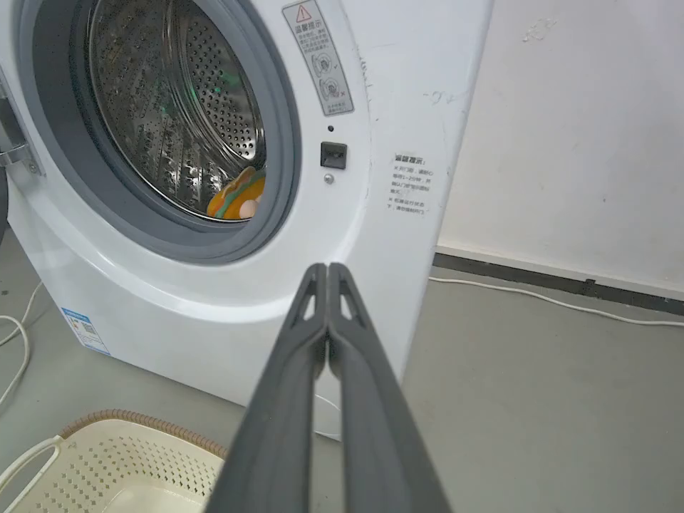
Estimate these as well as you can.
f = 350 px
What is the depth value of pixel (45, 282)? 21.9 in
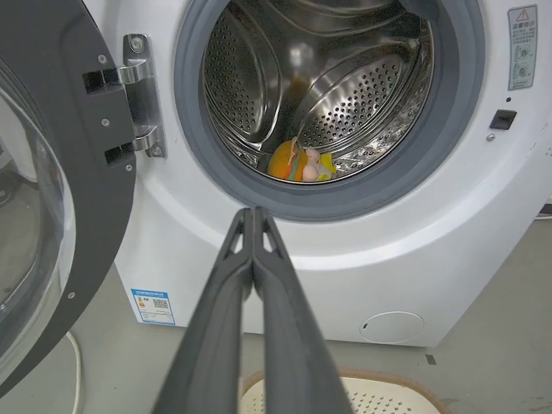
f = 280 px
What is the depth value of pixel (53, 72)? 8.2 in
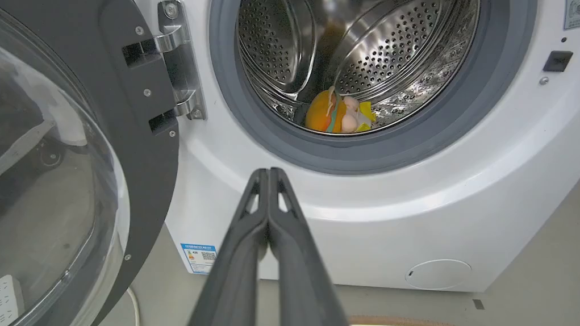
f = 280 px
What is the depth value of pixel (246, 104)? 13.9 in
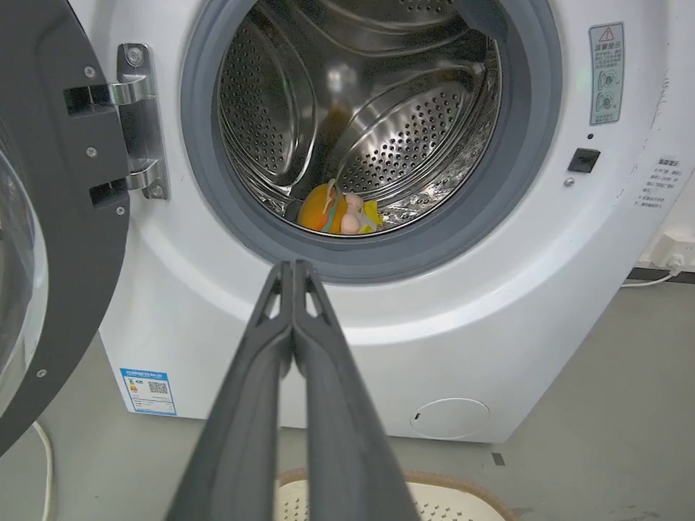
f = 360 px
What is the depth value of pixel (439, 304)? 17.6 in
